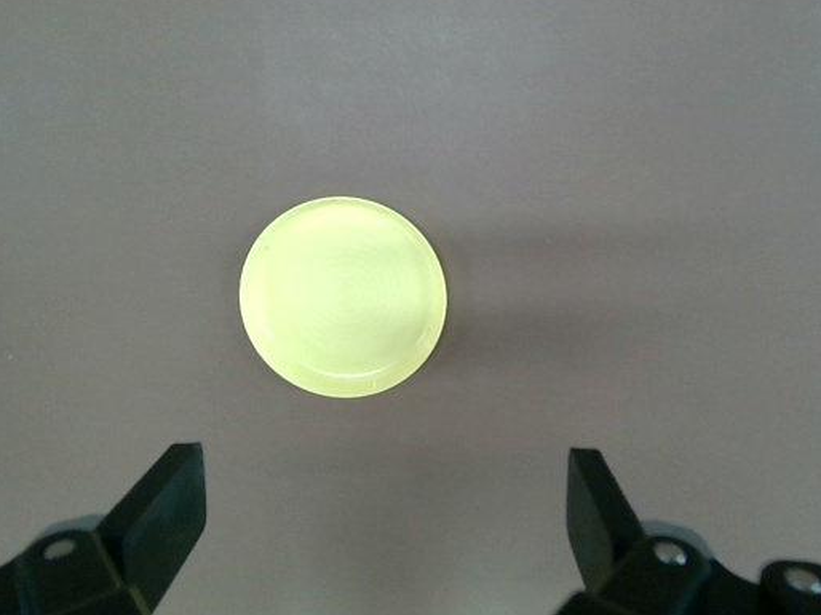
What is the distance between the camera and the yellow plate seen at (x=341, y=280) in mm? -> 565 mm
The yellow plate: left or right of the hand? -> left
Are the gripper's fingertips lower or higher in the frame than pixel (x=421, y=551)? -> higher
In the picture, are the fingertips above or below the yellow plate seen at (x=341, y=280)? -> below
